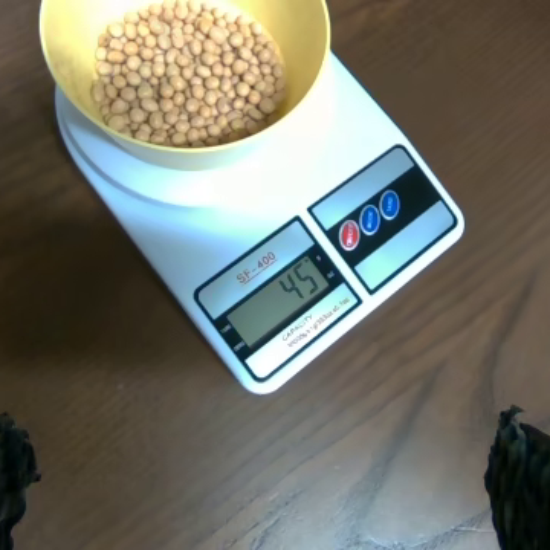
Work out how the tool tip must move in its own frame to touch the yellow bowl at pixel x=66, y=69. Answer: Left 8.1cm, then up 6.0cm, then forward 14.7cm.
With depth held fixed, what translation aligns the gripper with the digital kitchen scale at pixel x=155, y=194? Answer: Left 5.1cm, then up 0.5cm.
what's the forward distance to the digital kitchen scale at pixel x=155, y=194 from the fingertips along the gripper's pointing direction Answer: About 15.3cm.
